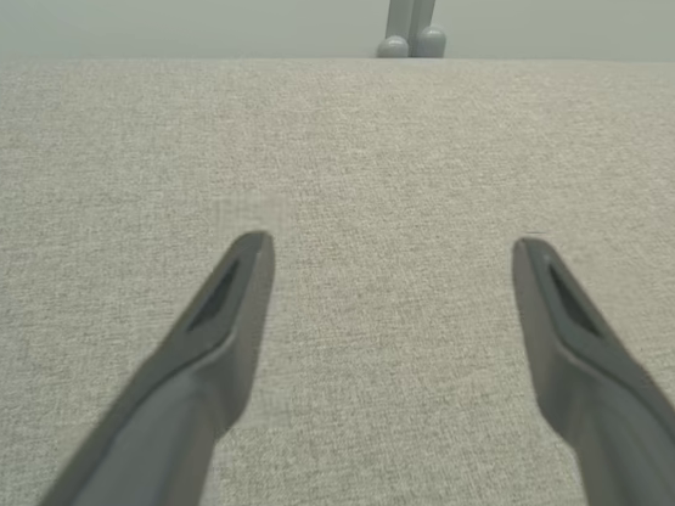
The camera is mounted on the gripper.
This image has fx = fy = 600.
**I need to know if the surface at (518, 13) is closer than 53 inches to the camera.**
yes

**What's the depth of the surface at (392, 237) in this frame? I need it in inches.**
I'd say 10.3 inches.

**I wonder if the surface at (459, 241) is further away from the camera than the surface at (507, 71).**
no

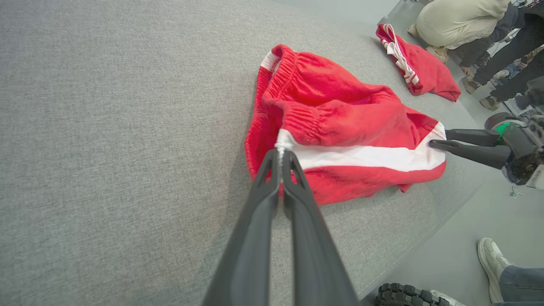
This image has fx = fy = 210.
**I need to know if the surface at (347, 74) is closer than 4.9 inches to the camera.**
no

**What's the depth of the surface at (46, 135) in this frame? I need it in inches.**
I'd say 5.4 inches.

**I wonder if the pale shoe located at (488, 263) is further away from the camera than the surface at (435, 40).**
no

